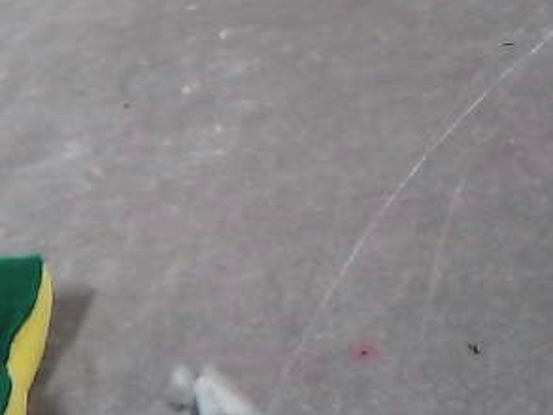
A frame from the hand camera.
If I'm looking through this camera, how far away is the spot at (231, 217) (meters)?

0.394 metres

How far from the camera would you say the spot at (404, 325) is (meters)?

0.315 metres

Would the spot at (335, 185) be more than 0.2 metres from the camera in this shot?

yes

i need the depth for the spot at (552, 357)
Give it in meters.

0.292 metres

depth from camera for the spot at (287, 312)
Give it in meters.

0.331 metres

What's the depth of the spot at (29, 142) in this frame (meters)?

0.499 metres

